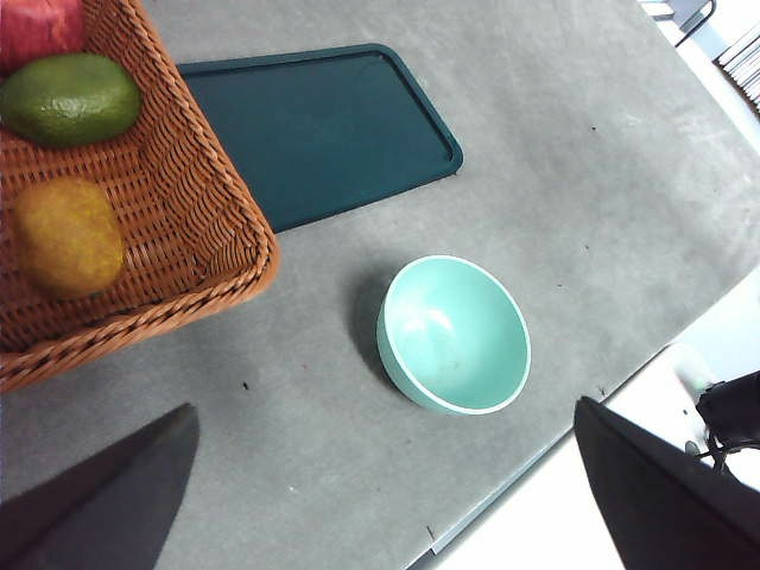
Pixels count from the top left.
Q1. What's the planar correction from the current tool axis to the dark green flat plate at x=320, y=132?
A1. That's 6.2 centimetres to the left and 3.1 centimetres up.

Q2. So is the brown wicker basket at x=179, y=177 left of the fingers, or right of them?
A2. It's left for the brown wicker basket at x=179, y=177.

Q3. How far should you strafe to line up with the golden oval fruit at x=65, y=236?
A3. Approximately 17.4 centimetres to the left.

Q4. Say how far the tool tip is from the green fruit at x=73, y=99.
A4. I'd put it at 31.6 centimetres.

Q5. What is the forward (approach-axis) distance from the jaw tips to the dark green flat plate at x=320, y=132?
A5. The dark green flat plate at x=320, y=132: 39.2 centimetres.

Q6. would 14 centimetres of forward travel leave the gripper short of the brown wicker basket at x=179, y=177
Answer yes or no.
A6. Yes.

